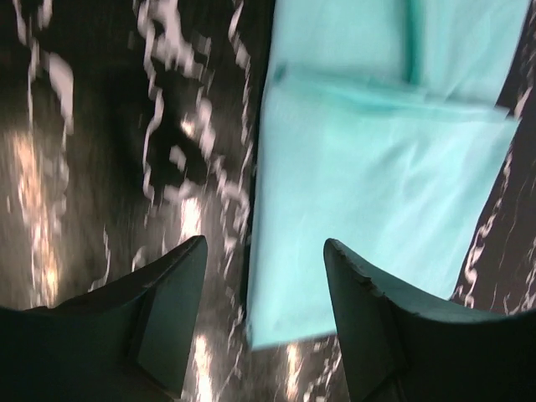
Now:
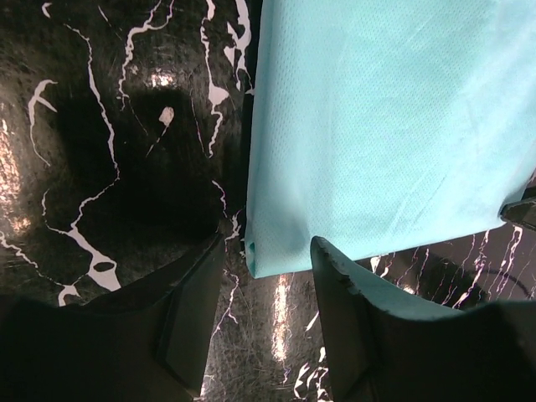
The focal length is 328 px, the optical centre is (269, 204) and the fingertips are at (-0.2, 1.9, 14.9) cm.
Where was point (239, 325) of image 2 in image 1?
[242, 378]
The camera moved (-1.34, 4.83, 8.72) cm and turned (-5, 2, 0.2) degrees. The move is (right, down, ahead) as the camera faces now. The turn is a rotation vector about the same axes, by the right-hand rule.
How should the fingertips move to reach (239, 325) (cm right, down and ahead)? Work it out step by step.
Match in image 1: (242, 378)
Lens distortion: small, but the shift is too small to rely on once the turn is undone
Depth by eye ~ 18.0 cm
Right of the camera = (x - centre x) * depth / focal length = (239 - 269) * 18.0 / 328 = -1.6 cm
Down from the camera = (y - centre y) * depth / focal length = (325 - 204) * 18.0 / 328 = 6.6 cm
Offset = (right, down, depth) - fingertips = (-1.6, 6.6, 18.0) - (-0.2, 1.9, 14.9) = (-1.4, 4.7, 3.1) cm
Is that point where the fingertips would close? no
